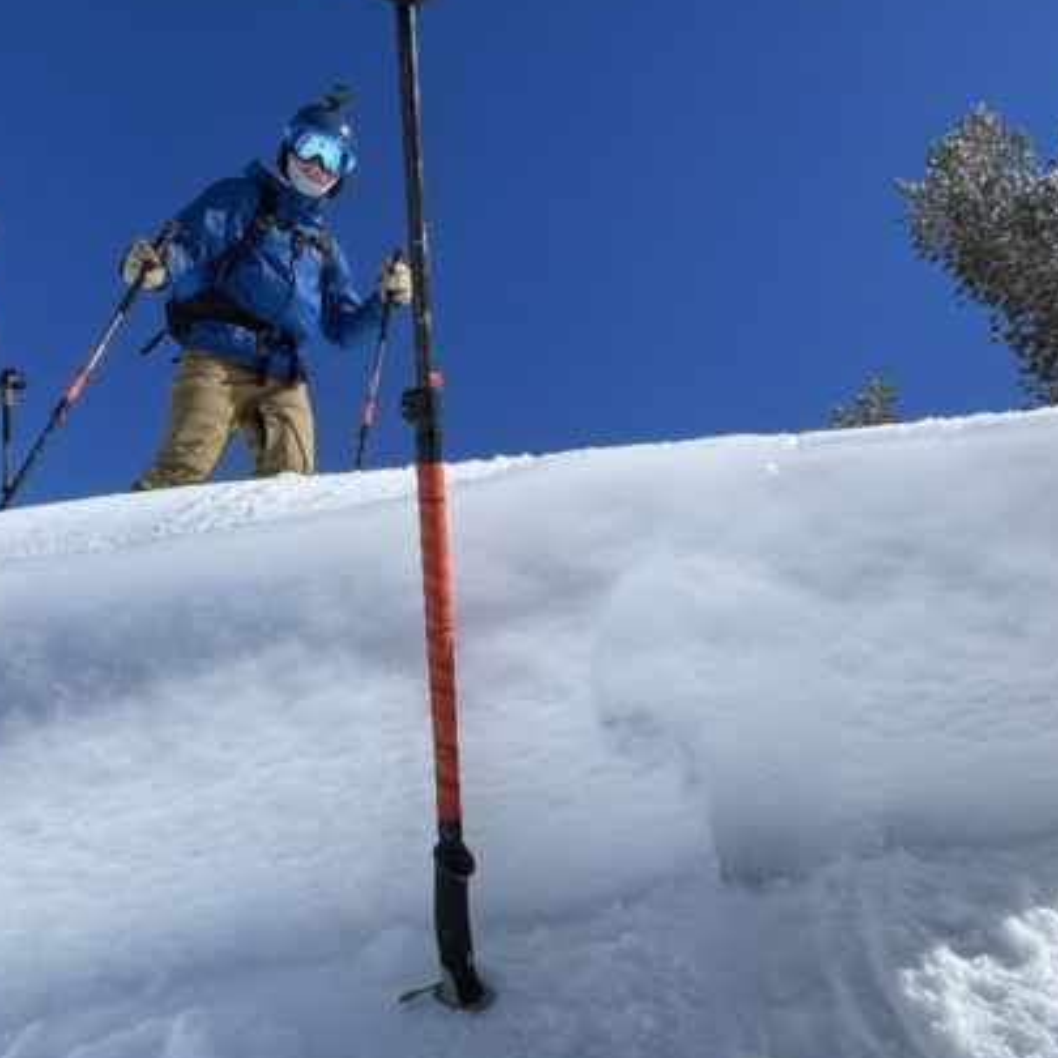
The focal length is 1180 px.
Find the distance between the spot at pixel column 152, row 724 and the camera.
1.6 m.

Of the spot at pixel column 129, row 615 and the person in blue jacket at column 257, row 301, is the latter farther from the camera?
Yes.

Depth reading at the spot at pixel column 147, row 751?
1.6 m.

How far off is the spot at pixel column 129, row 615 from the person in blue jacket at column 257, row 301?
2.5 m.

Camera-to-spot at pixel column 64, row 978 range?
1.6 m.

